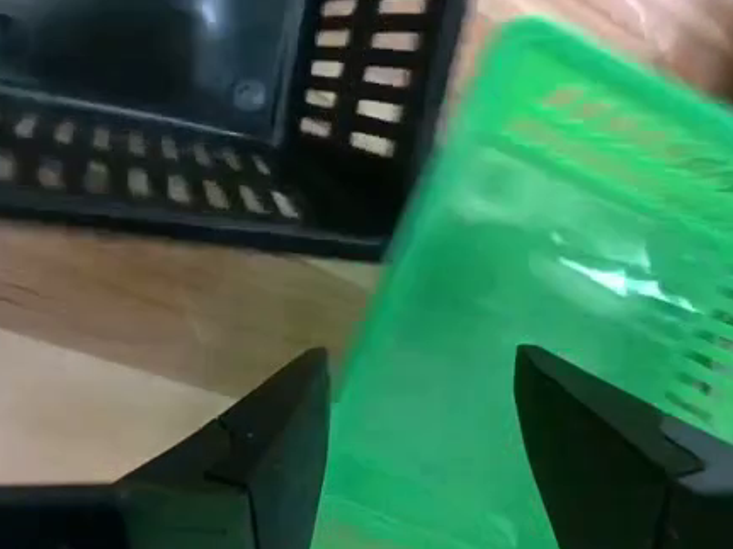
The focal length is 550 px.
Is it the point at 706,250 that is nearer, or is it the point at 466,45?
the point at 466,45

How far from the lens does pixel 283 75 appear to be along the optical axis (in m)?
0.14

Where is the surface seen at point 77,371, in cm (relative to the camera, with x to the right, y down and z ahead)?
(-7.6, 2.5, 14.5)

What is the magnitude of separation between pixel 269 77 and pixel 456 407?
4.74 inches

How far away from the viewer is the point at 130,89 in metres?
0.13

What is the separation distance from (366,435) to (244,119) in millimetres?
104

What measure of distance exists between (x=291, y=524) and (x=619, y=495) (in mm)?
43

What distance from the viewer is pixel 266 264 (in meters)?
0.15

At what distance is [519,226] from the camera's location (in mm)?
177

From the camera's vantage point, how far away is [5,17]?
0.12m

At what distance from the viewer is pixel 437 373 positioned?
18.1 centimetres

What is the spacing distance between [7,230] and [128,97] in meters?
0.04

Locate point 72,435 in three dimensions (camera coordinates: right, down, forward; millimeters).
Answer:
(-79, 43, 148)

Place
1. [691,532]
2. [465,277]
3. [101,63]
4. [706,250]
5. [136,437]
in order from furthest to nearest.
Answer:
[706,250], [465,277], [136,437], [101,63], [691,532]

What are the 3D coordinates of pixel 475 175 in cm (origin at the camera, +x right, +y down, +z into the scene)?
(3.3, -3.0, 16.7)

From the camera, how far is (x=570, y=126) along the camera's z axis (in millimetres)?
165

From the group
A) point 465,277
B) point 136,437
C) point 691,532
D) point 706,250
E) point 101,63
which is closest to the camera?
point 691,532

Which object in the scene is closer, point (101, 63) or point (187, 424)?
point (101, 63)

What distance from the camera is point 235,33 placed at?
0.14 m

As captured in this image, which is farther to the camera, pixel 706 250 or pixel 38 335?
pixel 706 250

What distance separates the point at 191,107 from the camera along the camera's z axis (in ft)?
0.45

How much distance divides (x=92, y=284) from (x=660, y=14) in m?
0.19

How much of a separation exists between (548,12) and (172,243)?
0.415 ft
